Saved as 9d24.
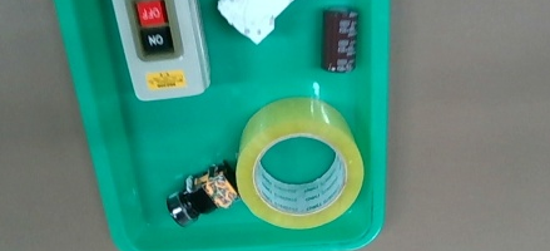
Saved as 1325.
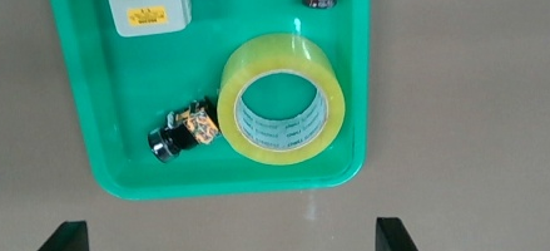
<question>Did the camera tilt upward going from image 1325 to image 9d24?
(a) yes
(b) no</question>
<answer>(a) yes</answer>
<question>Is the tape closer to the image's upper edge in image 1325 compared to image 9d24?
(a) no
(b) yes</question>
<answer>(b) yes</answer>
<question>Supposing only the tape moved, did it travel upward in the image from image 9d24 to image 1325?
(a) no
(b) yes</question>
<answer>(b) yes</answer>
